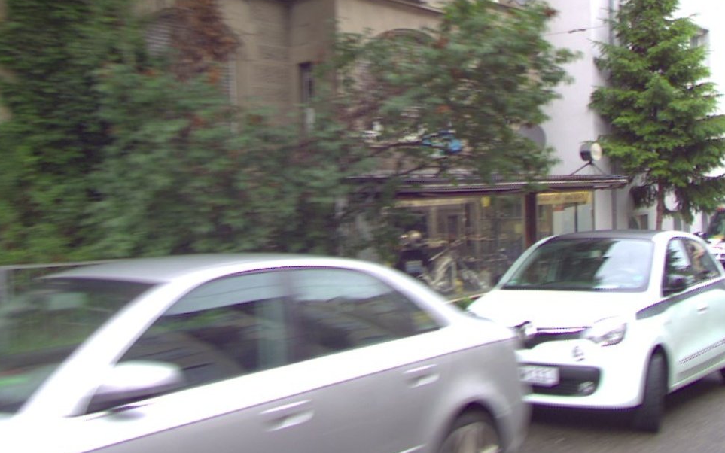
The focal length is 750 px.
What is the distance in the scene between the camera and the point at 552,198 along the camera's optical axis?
17324 mm

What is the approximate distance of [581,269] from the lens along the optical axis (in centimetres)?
802

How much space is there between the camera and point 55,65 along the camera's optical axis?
9566 millimetres

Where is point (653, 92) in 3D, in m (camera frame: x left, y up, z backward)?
(-7.45, 3.35, -20.10)

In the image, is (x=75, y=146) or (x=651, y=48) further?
(x=651, y=48)

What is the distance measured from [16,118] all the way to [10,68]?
0.63m

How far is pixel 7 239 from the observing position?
347 inches

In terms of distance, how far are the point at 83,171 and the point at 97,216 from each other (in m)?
2.30

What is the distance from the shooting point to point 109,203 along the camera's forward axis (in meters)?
8.46

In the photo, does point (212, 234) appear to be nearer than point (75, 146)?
Yes

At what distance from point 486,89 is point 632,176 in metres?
15.1

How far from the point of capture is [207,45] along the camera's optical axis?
932 cm

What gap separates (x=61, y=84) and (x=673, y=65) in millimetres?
16625

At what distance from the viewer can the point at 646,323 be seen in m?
5.94

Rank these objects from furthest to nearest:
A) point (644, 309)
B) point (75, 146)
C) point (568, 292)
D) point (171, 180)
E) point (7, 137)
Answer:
point (75, 146) → point (7, 137) → point (171, 180) → point (568, 292) → point (644, 309)

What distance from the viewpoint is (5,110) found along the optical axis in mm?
9193

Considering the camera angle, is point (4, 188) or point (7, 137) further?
point (7, 137)

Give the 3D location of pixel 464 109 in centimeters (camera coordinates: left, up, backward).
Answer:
(-128, 144, -969)

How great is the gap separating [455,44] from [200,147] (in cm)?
276

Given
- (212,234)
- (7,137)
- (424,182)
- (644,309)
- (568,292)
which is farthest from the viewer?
(424,182)

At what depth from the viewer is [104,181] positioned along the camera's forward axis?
9.04 metres

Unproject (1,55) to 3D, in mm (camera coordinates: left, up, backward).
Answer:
(4611, 2103, -9080)

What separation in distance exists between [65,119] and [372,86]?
162 inches
